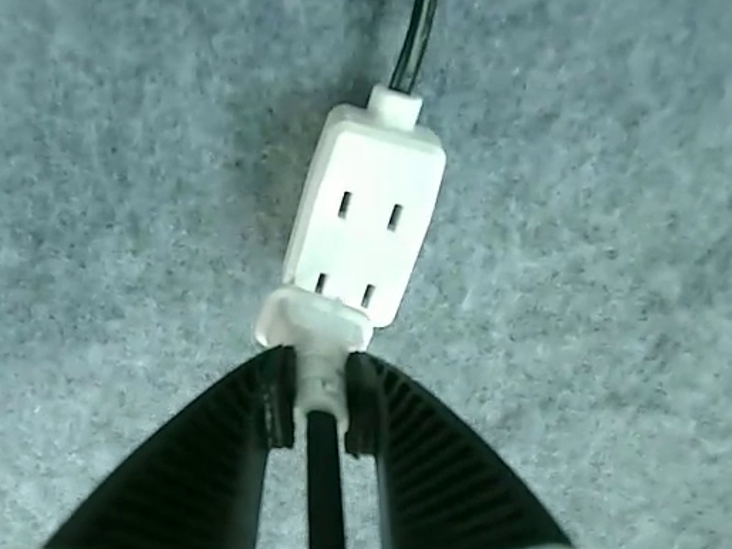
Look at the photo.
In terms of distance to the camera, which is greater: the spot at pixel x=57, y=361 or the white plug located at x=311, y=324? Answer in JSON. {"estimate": "spot at pixel x=57, y=361"}
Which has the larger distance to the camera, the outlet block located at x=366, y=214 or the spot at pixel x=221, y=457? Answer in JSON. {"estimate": "outlet block located at x=366, y=214"}
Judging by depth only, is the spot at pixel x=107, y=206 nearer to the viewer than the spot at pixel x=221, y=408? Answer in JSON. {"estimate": false}
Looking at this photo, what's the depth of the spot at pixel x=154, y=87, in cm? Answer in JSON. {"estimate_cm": 14.8}
